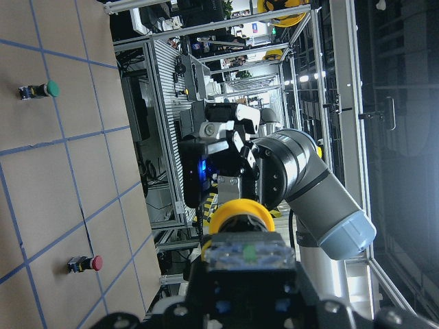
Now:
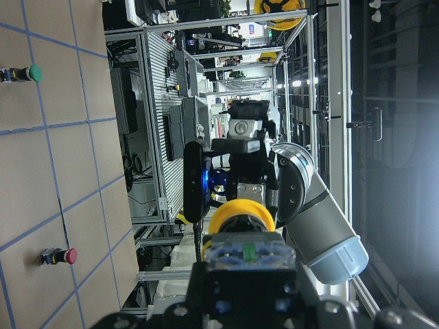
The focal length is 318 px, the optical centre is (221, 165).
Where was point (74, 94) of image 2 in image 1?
[88, 106]
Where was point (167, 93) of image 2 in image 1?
[176, 98]
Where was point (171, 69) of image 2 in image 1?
[179, 74]
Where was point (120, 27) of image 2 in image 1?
[126, 37]
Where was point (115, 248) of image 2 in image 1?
[137, 253]
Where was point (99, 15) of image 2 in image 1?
[107, 27]
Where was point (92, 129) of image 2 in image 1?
[108, 139]
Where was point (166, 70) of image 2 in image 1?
[174, 76]
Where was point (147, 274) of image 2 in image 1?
[169, 277]
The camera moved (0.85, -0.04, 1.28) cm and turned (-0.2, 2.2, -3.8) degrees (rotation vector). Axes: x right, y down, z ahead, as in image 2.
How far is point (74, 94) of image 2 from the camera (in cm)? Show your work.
Same point in image 1: (88, 106)
Lens distortion: small
Corrected for the turn = (88, 106) rotated by (0.2, -2.2, 3.8) degrees = (78, 95)
Shift in x = 78 - 74 = 4 px, too small to triangulate
Depth ≈ 99.8 cm
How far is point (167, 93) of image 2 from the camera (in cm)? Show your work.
Same point in image 1: (176, 98)
Lens distortion: small
Corrected for the turn = (176, 98) rotated by (0.2, -2.2, 3.8) degrees = (168, 93)
Shift in x = 168 - 167 = 1 px, too small to triangulate
Depth ≈ 203.8 cm
